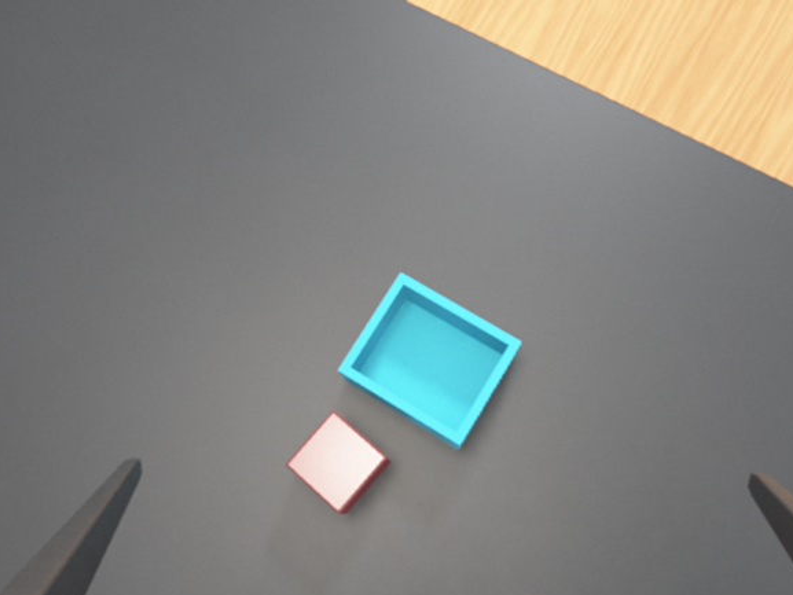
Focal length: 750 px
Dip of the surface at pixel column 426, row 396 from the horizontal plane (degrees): 0
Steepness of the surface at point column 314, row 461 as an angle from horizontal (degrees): 0
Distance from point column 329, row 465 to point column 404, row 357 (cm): 7.6
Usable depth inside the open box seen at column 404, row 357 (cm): 2.9
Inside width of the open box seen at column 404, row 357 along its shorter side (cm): 5.1
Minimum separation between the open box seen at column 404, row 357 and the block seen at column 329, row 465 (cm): 1.8
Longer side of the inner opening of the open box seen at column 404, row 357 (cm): 6.2
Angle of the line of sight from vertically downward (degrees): 16
